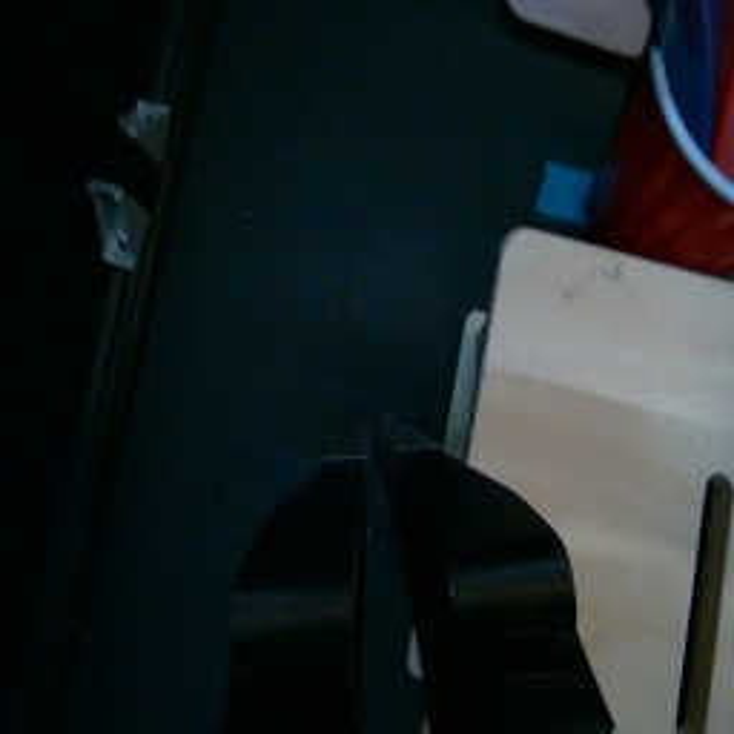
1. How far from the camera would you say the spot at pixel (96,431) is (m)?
Looks like 0.255 meters.
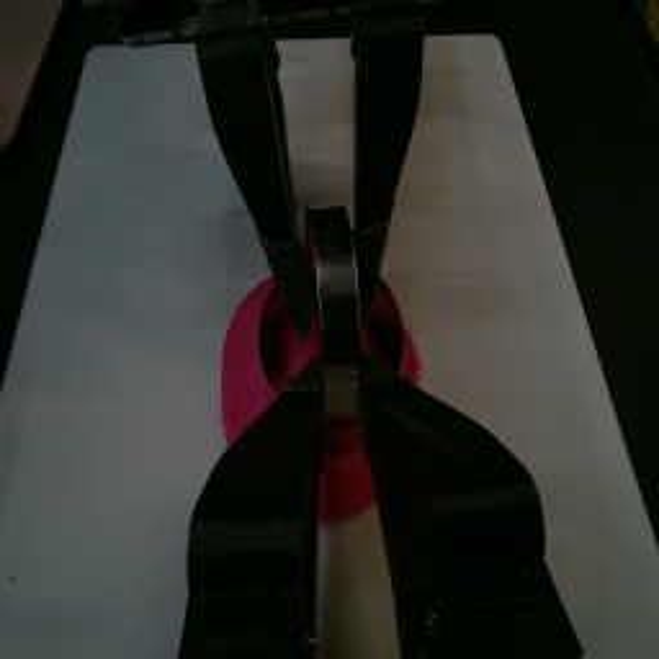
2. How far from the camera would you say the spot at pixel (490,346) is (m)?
Looks like 0.177 meters.
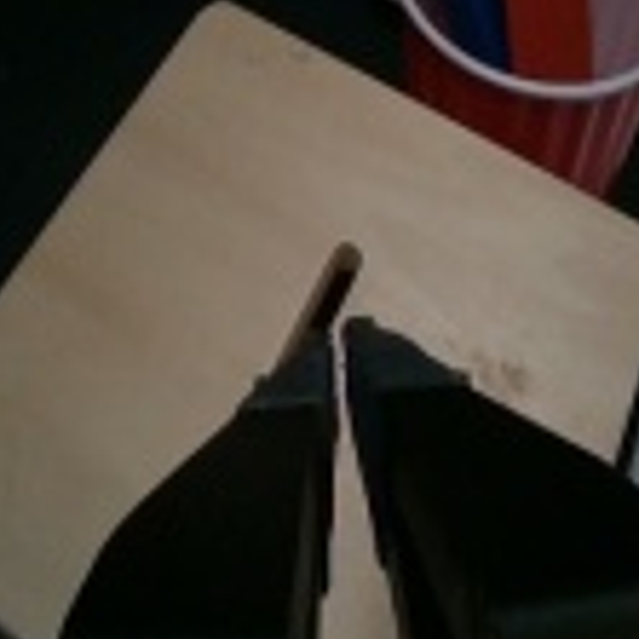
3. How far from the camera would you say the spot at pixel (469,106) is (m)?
Looks like 0.269 meters.
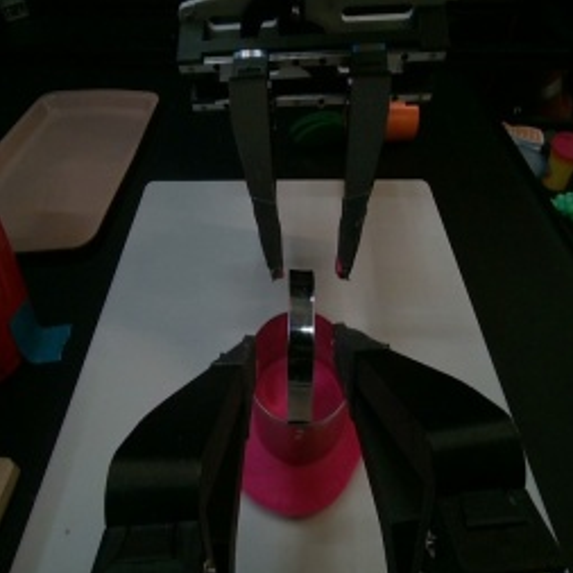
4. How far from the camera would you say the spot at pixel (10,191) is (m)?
Looks like 0.332 meters.
